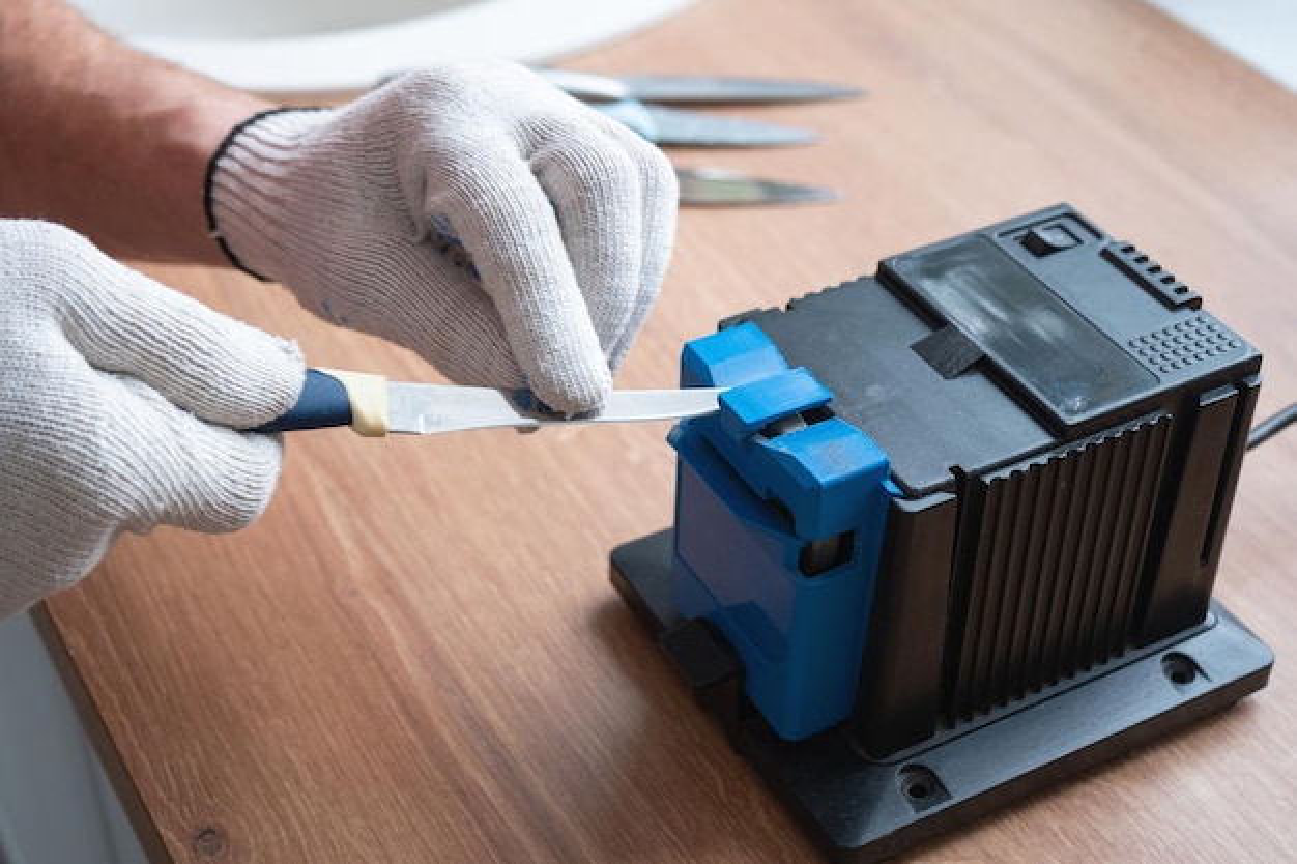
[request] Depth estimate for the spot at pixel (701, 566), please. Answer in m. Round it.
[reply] about 0.66 meters
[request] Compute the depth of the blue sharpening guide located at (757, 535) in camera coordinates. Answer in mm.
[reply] about 618 millimeters
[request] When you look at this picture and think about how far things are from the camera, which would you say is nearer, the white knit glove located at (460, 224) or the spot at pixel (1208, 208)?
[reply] the white knit glove located at (460, 224)
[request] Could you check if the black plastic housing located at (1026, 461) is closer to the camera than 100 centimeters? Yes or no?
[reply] yes
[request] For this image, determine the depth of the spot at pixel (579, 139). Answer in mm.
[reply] about 661 millimeters
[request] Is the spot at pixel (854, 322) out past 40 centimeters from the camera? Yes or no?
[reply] yes
